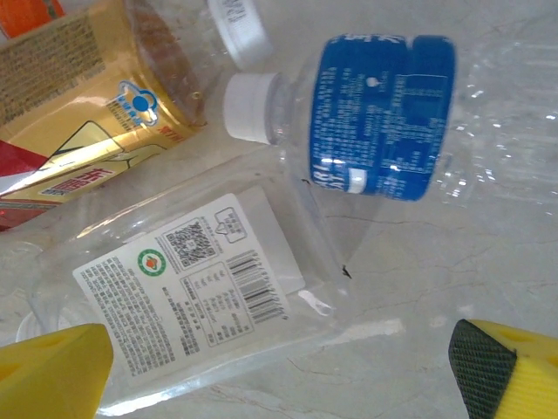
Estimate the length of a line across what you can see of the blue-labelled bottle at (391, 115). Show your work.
Actual size ~ 5.9 cm
Edges: (390, 198), (392, 36)
Size in the image = sqrt((392 - 390)**2 + (198 - 36)**2) = 162 px
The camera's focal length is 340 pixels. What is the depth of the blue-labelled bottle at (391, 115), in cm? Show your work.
Depth = focal length * actual size / size in the image = 340 * 5.9 / 162 = 12.4 cm
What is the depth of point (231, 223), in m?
0.14
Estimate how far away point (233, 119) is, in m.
0.15
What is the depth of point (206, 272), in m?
0.14
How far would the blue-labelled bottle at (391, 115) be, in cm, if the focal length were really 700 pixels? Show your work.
Depth = focal length * actual size / size in the image = 700 * 5.9 / 162 = 25.5 cm
